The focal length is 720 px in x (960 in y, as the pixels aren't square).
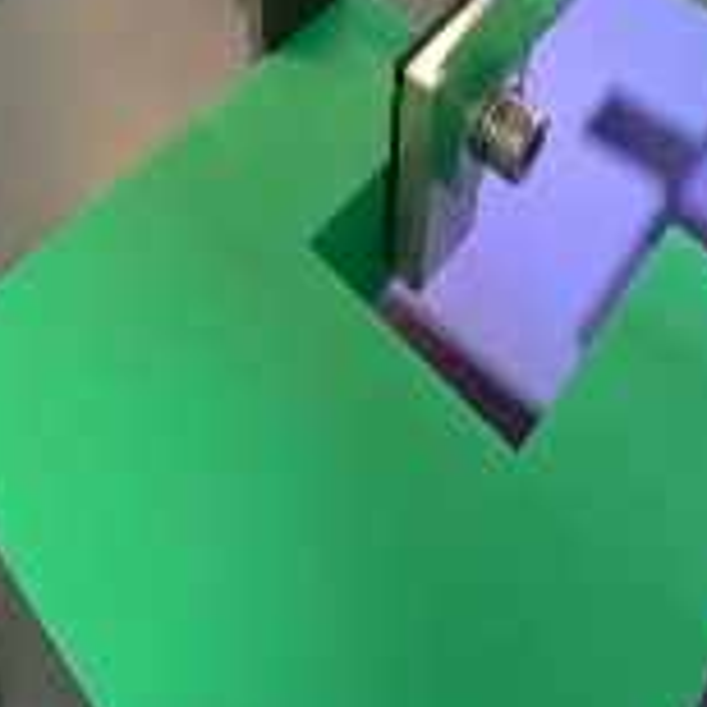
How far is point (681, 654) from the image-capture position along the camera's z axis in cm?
9.1

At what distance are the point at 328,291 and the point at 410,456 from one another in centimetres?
2.4

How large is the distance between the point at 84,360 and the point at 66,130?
0.765ft

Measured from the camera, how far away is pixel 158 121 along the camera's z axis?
0.320 meters

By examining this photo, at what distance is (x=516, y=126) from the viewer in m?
0.113

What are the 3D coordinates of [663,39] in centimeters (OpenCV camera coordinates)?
(13.0, -10.0, 30.3)

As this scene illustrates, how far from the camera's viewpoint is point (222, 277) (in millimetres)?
113

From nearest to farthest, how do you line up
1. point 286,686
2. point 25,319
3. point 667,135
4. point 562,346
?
point 286,686 < point 25,319 < point 562,346 < point 667,135

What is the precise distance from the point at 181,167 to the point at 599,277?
0.138 meters

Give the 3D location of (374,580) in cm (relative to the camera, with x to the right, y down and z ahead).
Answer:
(0.3, 2.2, 9.4)

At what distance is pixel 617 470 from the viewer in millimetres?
101

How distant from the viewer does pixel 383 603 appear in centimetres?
9.3

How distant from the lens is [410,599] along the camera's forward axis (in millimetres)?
93

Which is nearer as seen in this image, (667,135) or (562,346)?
(562,346)

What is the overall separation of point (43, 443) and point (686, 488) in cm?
8.9

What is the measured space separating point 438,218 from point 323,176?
0.071 ft

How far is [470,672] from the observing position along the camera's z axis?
0.089 metres

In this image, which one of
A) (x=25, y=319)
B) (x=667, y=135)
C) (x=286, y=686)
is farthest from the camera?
(x=667, y=135)

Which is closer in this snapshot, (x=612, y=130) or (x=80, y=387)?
(x=80, y=387)

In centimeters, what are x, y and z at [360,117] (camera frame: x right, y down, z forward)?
(0.1, -3.2, 12.8)

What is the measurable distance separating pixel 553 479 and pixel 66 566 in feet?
0.216

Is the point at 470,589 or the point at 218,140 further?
the point at 218,140

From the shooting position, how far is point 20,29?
0.346m
